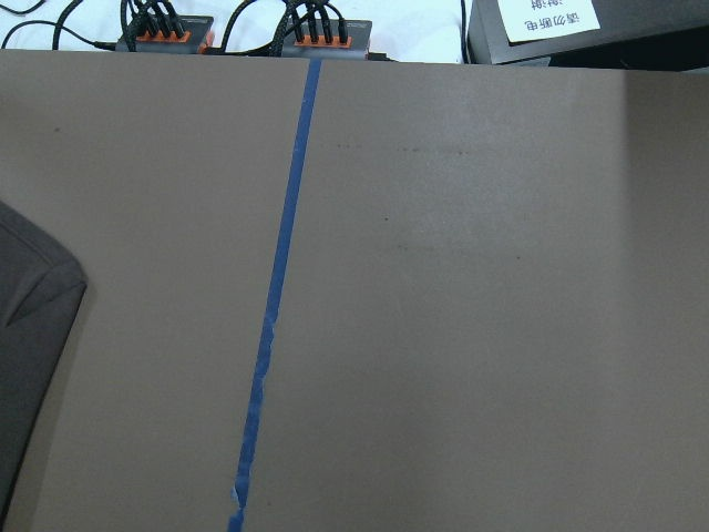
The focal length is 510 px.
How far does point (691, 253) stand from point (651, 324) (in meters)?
0.060

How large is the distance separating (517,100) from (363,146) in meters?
0.127

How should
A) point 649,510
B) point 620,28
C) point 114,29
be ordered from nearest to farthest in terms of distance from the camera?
point 649,510, point 620,28, point 114,29

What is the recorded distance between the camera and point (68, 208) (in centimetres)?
42.0

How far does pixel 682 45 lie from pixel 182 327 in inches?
18.06

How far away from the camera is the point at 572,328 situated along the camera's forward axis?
0.355 meters

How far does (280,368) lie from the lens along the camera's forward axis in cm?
36.8

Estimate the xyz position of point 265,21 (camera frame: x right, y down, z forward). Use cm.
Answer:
(-9.3, -24.8, 52.3)

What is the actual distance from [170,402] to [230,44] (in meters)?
0.355

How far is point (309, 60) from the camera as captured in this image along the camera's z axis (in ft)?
1.418

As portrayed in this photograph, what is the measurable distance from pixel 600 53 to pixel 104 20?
51.8 cm

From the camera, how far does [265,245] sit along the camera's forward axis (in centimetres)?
39.4

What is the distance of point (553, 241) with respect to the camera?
1.222 feet

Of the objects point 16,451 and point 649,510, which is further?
point 16,451

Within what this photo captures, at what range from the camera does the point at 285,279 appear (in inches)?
15.16

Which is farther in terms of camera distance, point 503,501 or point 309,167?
point 309,167

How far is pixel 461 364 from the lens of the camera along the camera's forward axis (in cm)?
35.6

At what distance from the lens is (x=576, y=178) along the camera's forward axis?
0.383m

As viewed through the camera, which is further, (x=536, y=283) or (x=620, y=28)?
(x=620, y=28)

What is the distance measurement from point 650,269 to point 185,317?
33.8 centimetres

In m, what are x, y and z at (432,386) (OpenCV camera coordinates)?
(0.053, 0.084, 0.355)

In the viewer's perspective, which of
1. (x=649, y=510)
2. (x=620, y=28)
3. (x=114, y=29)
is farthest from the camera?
(x=114, y=29)

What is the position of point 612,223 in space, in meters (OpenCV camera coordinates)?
(0.186, -0.030, 0.371)
